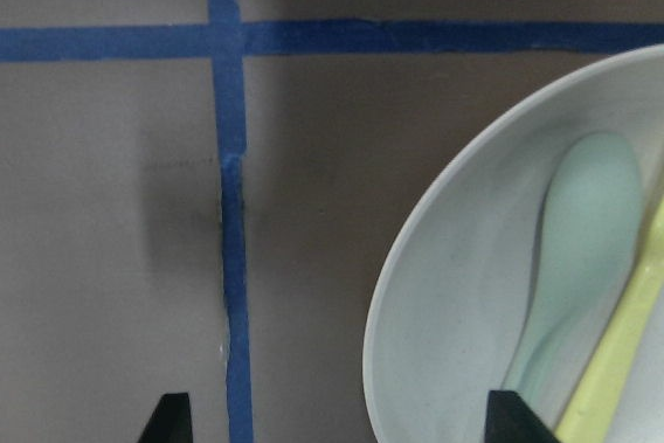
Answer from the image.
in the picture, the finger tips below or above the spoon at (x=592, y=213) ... below
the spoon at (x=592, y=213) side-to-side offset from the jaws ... right by 9.3 cm
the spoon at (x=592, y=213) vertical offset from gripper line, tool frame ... up by 5.2 cm
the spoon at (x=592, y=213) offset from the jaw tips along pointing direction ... 5.3 cm
